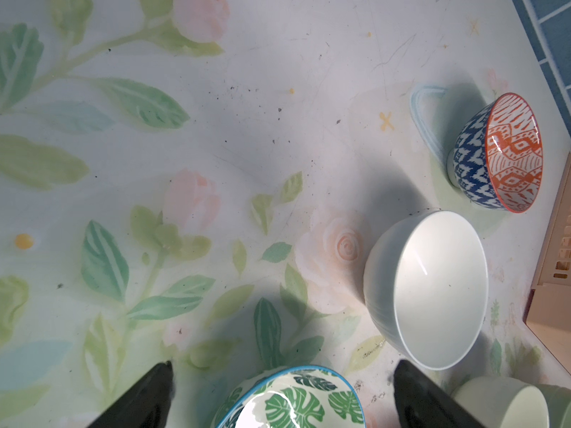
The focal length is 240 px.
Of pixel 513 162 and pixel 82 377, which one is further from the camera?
pixel 513 162

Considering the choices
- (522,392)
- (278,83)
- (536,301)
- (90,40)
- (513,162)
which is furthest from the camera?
(536,301)

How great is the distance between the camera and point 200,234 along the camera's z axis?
17.5cm

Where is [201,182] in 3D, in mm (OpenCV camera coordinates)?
(-62, -21, 178)

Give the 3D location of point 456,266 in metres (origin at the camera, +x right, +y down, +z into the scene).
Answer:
(0.164, 0.048, 0.230)

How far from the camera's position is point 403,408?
0.08 meters

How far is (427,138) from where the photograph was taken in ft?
0.95

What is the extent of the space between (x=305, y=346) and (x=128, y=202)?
0.18 meters

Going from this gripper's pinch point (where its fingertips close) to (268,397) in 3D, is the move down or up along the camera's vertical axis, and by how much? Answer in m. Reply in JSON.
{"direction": "down", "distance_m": 0.080}

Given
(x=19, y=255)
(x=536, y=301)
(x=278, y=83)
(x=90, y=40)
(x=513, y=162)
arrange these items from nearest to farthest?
(x=19, y=255) → (x=90, y=40) → (x=278, y=83) → (x=513, y=162) → (x=536, y=301)

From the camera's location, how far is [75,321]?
14.2cm

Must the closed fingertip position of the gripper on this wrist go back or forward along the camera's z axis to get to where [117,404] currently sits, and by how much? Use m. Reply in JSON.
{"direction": "back", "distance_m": 0.025}

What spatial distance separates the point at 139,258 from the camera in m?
0.16

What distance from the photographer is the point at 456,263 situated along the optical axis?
0.751 ft

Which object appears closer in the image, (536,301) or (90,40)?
(90,40)

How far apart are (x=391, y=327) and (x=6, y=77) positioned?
0.28m

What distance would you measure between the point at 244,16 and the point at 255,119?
7.6 cm

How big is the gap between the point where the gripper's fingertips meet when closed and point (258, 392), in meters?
0.11

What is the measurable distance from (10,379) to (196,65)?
0.22 m

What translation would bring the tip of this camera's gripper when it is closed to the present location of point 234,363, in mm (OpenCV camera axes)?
(-39, 53, 88)

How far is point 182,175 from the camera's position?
17.3 cm

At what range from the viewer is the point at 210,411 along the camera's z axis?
170 millimetres

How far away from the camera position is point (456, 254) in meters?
0.23

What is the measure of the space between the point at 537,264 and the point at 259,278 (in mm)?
478

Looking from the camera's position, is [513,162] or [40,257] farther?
[513,162]

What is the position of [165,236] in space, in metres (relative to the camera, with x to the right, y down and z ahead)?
(-0.084, 0.015, 0.166)

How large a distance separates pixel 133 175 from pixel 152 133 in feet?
0.10
